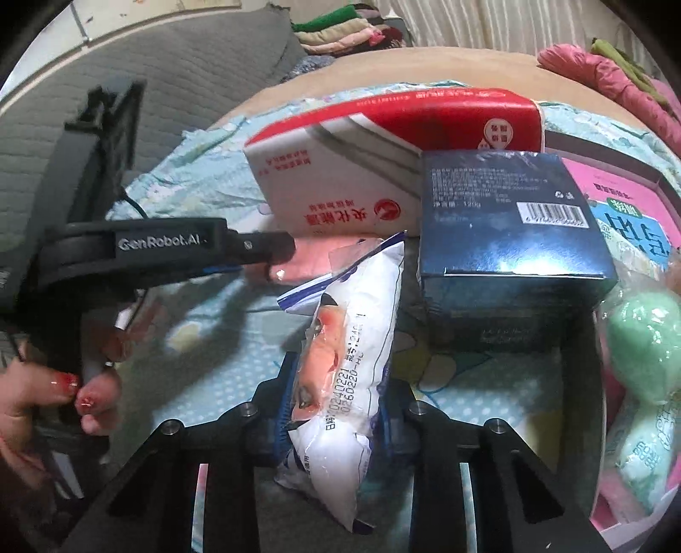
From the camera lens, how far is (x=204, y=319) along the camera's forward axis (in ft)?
0.554

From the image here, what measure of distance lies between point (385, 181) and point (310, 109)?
41.2 centimetres

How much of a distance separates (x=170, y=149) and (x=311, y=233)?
0.708 metres

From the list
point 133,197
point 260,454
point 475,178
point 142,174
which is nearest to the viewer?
point 260,454

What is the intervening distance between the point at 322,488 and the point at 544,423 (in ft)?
0.328

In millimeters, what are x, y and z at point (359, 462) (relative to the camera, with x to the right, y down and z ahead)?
(7, 53, 69)

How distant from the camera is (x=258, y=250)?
137 mm

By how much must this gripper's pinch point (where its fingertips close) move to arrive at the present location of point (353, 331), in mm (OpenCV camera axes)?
(5, -24, -46)

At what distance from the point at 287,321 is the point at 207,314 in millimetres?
64

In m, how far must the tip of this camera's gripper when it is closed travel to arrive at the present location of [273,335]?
0.044

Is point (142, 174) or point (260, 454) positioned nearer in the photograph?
point (260, 454)

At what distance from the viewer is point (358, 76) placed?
0.528 m

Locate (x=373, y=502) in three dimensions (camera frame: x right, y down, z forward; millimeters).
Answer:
(16, 88, 83)

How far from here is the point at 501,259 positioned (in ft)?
0.212

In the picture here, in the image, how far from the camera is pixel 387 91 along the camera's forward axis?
1.217ft

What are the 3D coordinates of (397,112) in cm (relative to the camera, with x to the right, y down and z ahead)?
(2.9, -8.5, 10.3)

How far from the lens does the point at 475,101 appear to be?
0.289 ft

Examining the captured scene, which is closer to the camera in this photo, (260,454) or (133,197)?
(260,454)

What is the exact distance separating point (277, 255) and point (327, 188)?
0.158ft

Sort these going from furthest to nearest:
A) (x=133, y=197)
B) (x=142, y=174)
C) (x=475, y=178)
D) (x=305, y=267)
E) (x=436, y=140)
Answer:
(x=142, y=174) → (x=133, y=197) → (x=305, y=267) → (x=436, y=140) → (x=475, y=178)

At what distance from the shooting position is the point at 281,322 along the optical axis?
152 mm

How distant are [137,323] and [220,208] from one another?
0.504 feet

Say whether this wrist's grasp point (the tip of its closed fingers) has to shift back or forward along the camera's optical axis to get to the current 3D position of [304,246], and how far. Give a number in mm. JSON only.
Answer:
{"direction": "forward", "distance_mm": 36}

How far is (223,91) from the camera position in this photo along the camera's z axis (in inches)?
27.58

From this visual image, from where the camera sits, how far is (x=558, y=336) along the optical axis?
0.080 meters

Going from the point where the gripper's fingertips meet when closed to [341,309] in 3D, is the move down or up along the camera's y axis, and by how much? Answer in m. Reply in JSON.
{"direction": "up", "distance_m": 0.031}

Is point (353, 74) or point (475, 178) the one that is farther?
point (353, 74)
